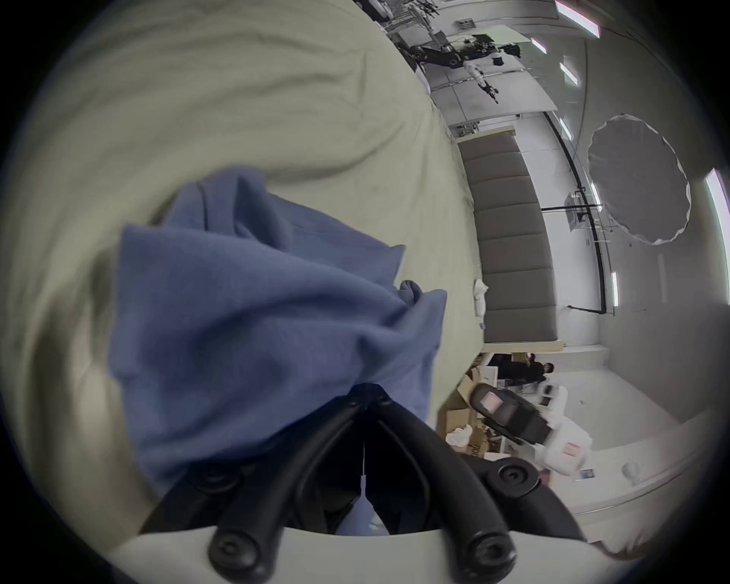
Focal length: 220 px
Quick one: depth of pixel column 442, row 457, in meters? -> Somewhere near 0.052 m.
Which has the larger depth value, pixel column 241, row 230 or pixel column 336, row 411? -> It's pixel column 241, row 230.
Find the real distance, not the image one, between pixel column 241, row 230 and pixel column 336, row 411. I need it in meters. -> Roughly 0.099 m in a straight line.
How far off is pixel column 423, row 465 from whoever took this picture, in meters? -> Roughly 0.052 m from the viewpoint.
